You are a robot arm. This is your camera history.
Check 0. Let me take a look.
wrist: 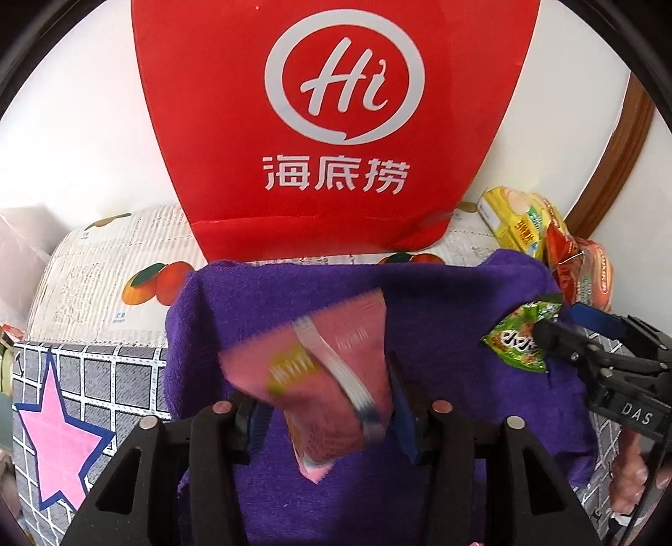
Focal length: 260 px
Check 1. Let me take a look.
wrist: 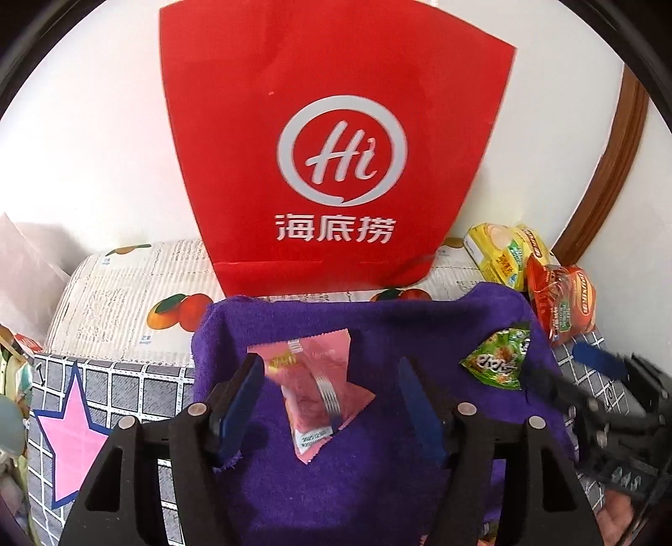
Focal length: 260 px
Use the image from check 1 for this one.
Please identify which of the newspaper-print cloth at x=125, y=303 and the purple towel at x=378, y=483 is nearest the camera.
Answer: purple towel
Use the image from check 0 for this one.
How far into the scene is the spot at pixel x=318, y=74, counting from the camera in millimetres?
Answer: 96
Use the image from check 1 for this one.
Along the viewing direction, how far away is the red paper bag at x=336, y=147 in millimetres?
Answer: 146
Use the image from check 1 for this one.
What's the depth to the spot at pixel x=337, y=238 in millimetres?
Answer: 212
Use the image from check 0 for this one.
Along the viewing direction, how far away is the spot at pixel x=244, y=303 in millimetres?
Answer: 173
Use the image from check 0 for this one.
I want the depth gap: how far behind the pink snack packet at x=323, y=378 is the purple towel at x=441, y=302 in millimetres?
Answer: 115
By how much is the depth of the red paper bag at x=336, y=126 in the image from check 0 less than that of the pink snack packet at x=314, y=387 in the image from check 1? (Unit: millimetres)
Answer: 28
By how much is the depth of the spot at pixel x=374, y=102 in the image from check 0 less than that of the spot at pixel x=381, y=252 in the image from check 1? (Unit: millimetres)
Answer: 118
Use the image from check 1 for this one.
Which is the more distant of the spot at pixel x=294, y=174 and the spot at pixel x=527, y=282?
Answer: spot at pixel x=527, y=282
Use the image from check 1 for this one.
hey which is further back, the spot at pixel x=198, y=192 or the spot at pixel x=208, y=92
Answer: spot at pixel x=198, y=192
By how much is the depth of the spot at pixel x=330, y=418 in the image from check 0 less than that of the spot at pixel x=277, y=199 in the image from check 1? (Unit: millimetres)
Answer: 95
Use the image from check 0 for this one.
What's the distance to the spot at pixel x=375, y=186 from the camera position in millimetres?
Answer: 166
